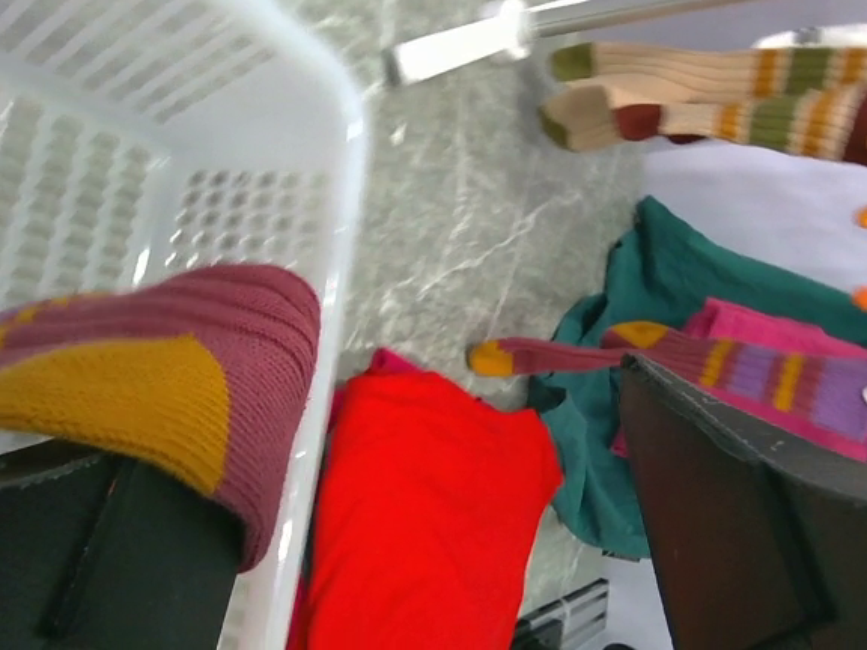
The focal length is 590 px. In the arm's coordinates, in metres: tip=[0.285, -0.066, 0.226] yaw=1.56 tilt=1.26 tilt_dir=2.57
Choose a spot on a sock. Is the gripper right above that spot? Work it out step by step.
Sock: at (182, 375)
Where the gripper would land: (61, 341)
Offset right in the image ≈ -0.060 m (as if seen from straight overhead; perspective puts the point's pixel right of the landing spot)
Offset up in the image ≈ -0.001 m
Image right, in the arm's axes = (cos(yaw), sin(yaw)) = (cos(1.56), sin(1.56)) = (0.011, 1.000)
Image up, in the arm's axes = (-sin(yaw), cos(yaw)) = (-1.000, 0.011)
Move = offset right × image right + offset up × image up = -0.060 × (0.011, 1.000) + (-0.001) × (-1.000, 0.011) = (0.000, -0.060) m
New position = tip + move = (0.285, -0.066) + (0.000, -0.060) = (0.285, -0.126) m
Distance to move = √(0.000² + (-0.060)²) = 0.060 m
Lined up (within 0.02 m)? 0.060 ≥ 0.02, so no
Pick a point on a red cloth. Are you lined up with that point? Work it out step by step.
Red cloth: at (440, 483)
Where the gripper would land: (61, 341)
Offset right in the image ≈ 0.247 m
Offset up in the image ≈ -0.110 m
Image right, in the arm's axes = (cos(yaw), sin(yaw)) = (cos(1.56), sin(1.56)) = (0.011, 1.000)
Image up, in the arm's axes = (-sin(yaw), cos(yaw)) = (-1.000, 0.011)
Move = offset right × image right + offset up × image up = 0.247 × (0.011, 1.000) + (-0.110) × (-1.000, 0.011) = (0.113, 0.246) m
New position = tip + move = (0.285, -0.066) + (0.113, 0.246) = (0.398, 0.180) m
Distance to move = √(0.113² + 0.246²) = 0.271 m
Lined up (within 0.02 m)? 0.271 ≥ 0.02, so no
